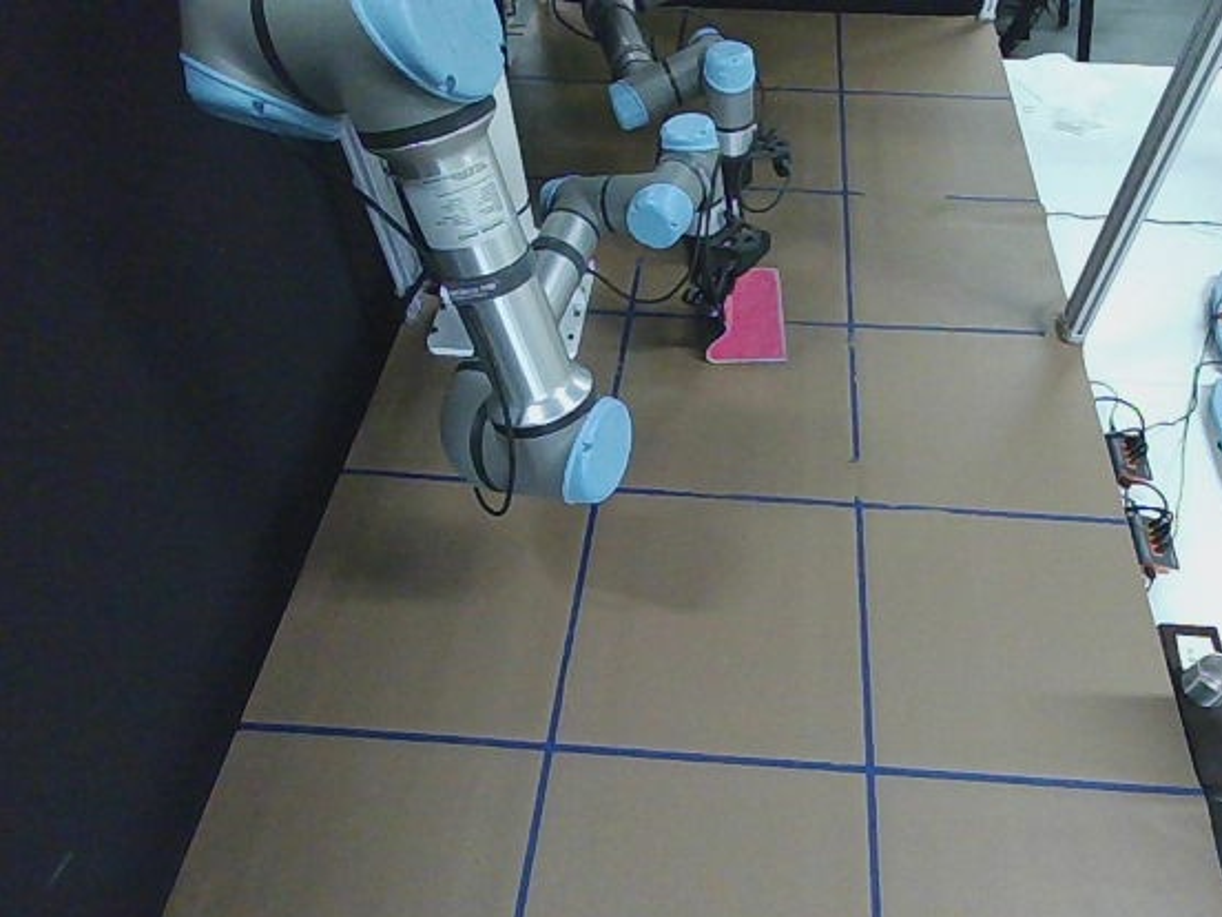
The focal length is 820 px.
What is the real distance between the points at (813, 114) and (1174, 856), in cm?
164.1
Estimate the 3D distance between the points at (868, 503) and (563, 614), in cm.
48.2
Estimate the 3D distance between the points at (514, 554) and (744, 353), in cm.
53.8
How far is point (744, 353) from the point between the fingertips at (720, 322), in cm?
8.7
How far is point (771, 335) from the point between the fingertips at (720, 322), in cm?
13.2
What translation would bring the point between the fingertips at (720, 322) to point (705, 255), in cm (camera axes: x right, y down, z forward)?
-2.6, -6.4, -14.4
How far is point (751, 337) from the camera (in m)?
1.443
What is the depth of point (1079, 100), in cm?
205.1
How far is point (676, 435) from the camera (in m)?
1.314
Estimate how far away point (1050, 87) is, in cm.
214.2
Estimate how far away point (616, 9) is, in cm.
145.3
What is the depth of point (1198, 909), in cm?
91.4
